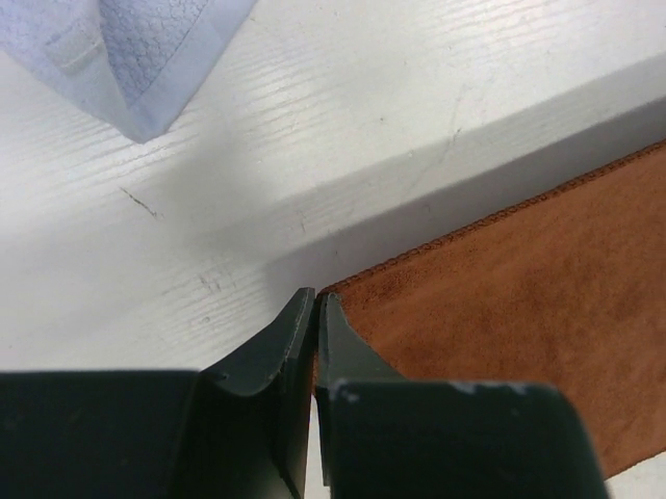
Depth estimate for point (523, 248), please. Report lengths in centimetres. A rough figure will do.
21
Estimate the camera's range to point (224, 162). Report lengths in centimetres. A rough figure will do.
18
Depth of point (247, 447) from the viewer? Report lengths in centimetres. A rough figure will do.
5
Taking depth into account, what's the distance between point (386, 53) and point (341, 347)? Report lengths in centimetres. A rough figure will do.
14
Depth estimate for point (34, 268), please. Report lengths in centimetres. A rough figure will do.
17
